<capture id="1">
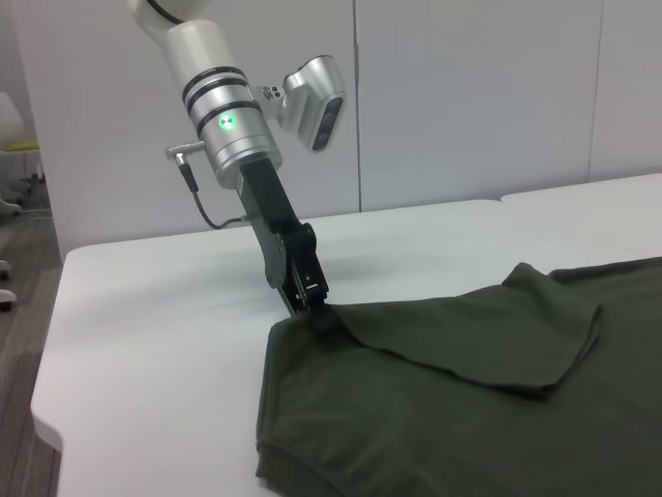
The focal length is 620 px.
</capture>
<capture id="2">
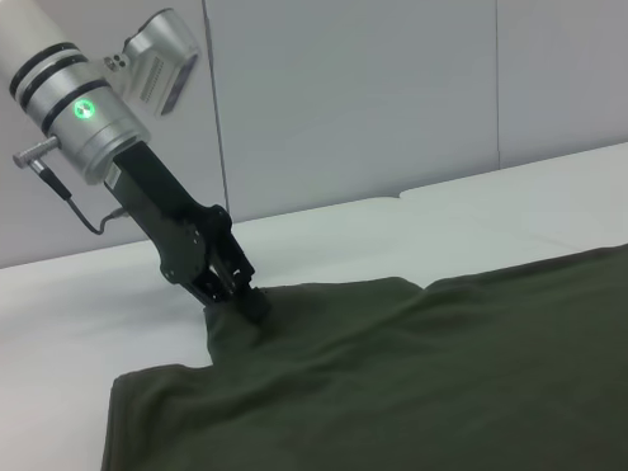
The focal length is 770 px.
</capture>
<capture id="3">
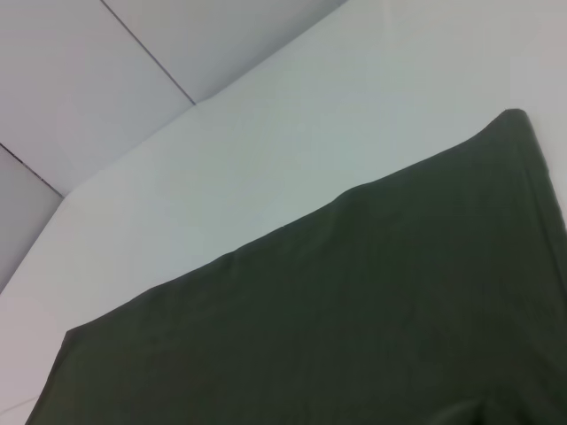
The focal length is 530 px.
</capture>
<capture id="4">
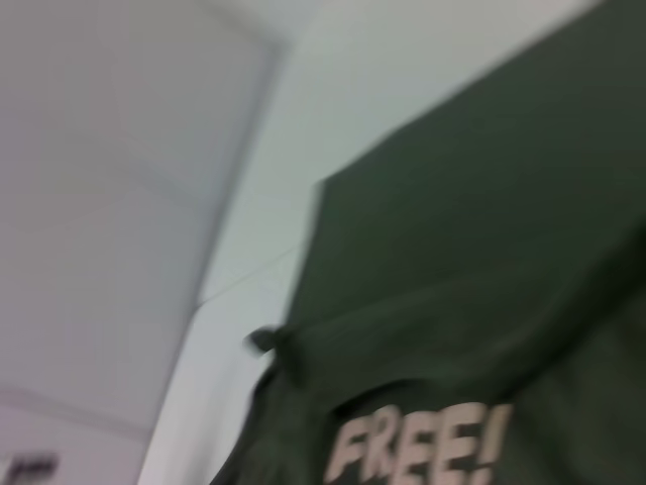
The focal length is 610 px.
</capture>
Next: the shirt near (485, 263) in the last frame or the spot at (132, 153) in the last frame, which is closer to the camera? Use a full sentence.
Checking the shirt near (485, 263) in the last frame against the spot at (132, 153) in the last frame, the one with less depth is the shirt near (485, 263) in the last frame.

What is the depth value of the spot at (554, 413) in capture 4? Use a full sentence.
The spot at (554, 413) in capture 4 is at a depth of 32.8 centimeters.

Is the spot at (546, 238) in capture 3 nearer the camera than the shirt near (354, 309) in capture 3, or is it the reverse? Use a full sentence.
Comparing how far the spot at (546, 238) in capture 3 and the shirt near (354, 309) in capture 3 are from the camera, the nearer is the spot at (546, 238) in capture 3.

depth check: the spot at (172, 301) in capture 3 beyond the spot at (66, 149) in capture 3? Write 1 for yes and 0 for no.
0

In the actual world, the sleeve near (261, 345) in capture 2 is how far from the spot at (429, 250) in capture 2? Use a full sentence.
The segment joining the sleeve near (261, 345) in capture 2 and the spot at (429, 250) in capture 2 has a length of 24.2 centimeters.

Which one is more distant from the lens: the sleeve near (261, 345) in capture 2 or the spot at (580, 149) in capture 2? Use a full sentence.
Of the two, the sleeve near (261, 345) in capture 2 and the spot at (580, 149) in capture 2, the farther is the spot at (580, 149) in capture 2.

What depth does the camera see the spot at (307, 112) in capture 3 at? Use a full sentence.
The estimated depth of the spot at (307, 112) in capture 3 from the camera is 63.3 centimeters.

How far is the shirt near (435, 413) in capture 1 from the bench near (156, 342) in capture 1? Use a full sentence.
The distance separating the shirt near (435, 413) in capture 1 and the bench near (156, 342) in capture 1 is roughly 25.2 centimeters.

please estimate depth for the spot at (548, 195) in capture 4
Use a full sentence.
From where the picture was taken, the spot at (548, 195) in capture 4 is about 41.6 centimeters away.

